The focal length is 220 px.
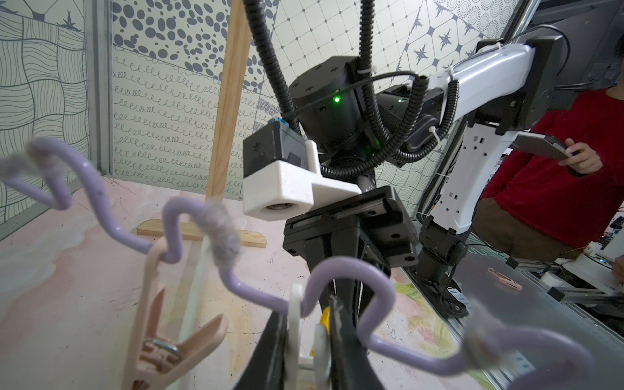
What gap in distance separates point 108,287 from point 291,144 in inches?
12.89

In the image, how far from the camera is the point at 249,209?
0.398ft

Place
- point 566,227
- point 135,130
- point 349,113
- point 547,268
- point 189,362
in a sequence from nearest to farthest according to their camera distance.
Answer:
point 189,362 < point 349,113 < point 135,130 < point 547,268 < point 566,227

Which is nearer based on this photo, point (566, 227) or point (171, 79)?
point (171, 79)

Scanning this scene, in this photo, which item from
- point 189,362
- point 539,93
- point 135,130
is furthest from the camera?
point 135,130

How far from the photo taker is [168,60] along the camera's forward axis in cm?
49.8

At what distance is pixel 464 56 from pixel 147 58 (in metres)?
0.858

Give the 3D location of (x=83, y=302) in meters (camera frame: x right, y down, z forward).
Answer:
(-0.267, 0.126, 0.260)

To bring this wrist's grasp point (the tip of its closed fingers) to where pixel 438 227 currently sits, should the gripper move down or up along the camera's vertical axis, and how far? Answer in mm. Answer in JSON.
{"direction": "down", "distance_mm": 24}

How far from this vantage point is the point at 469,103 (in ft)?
0.959

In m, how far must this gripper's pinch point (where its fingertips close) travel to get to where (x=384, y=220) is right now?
0.096

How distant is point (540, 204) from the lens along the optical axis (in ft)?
3.237

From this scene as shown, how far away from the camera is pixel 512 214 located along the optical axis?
1074 mm

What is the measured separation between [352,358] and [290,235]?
0.131 meters

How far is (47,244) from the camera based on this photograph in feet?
1.014

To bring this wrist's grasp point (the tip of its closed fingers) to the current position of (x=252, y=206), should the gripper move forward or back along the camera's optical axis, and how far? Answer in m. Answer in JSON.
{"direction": "forward", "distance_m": 0.025}

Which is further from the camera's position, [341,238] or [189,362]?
[341,238]

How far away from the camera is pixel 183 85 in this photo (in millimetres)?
523

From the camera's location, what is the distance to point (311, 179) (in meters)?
0.129

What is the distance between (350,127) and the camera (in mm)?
195

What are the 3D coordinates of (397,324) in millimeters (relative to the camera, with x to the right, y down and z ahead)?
(157, 221, 382)

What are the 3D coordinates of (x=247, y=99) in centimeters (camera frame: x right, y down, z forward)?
(-15.7, -21.8, 56.7)

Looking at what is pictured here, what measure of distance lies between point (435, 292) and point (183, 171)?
0.683 metres

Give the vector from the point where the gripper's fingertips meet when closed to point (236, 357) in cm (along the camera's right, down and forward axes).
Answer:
(-8.5, 13.7, 16.6)

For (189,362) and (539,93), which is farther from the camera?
(539,93)

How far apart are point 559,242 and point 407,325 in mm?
1085

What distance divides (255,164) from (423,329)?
436mm
